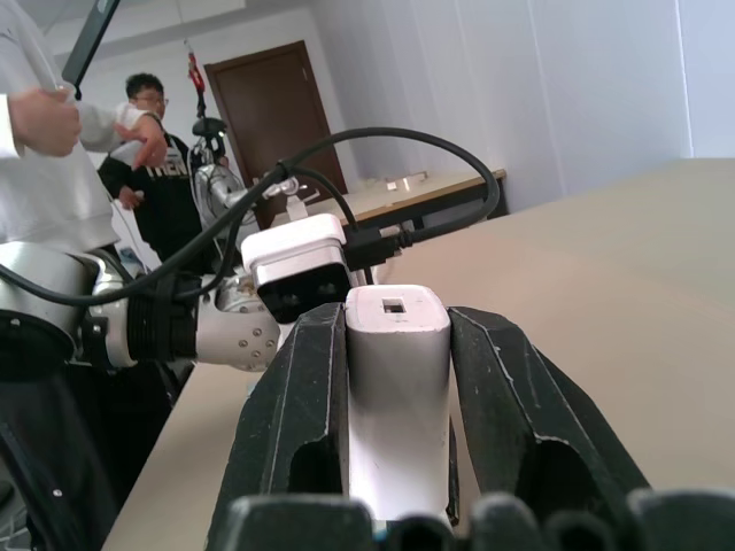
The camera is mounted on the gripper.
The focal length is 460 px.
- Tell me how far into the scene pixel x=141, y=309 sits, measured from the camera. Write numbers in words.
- twenty-nine centimetres
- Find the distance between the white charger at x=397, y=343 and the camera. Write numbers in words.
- nine centimetres
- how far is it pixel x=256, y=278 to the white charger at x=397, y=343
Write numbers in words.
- twelve centimetres
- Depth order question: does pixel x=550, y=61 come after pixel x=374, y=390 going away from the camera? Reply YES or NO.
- YES
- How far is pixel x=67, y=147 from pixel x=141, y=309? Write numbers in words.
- sixty-five centimetres
